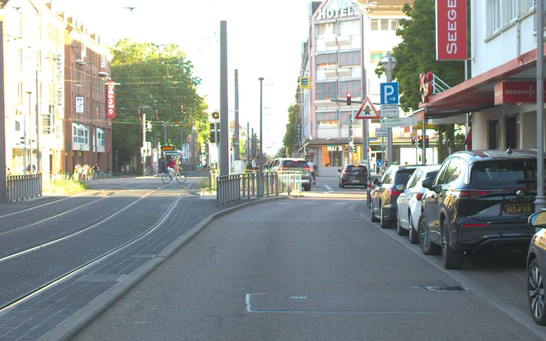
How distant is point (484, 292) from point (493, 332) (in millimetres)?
3458

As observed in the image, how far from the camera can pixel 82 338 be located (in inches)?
428

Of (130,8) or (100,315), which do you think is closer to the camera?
(100,315)

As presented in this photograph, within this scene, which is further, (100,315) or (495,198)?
(495,198)

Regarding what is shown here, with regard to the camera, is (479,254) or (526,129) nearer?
(479,254)

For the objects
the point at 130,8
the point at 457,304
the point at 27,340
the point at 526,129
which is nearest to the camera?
the point at 27,340

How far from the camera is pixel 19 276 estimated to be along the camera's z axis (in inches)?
653

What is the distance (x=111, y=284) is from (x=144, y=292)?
1.59 ft

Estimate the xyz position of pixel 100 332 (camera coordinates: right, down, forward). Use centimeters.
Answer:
(-154, 144, 1145)

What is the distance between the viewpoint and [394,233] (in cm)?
2750

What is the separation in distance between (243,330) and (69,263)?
7.45 m

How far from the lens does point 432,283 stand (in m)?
16.3

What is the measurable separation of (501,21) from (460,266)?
24495 mm

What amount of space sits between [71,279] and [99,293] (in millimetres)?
2156

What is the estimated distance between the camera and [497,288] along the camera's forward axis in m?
15.4

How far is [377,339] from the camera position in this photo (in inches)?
440

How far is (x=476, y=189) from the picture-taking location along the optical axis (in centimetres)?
1728

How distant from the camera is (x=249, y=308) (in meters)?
13.4

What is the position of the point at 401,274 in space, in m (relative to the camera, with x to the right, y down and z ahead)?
(1.77, 1.42, 17.61)

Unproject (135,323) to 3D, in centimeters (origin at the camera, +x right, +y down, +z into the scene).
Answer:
(-132, 146, 1230)

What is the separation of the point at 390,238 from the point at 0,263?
9.41m

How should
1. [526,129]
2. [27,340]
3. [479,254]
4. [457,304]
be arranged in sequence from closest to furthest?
[27,340] → [457,304] → [479,254] → [526,129]

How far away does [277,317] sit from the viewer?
12.7 meters
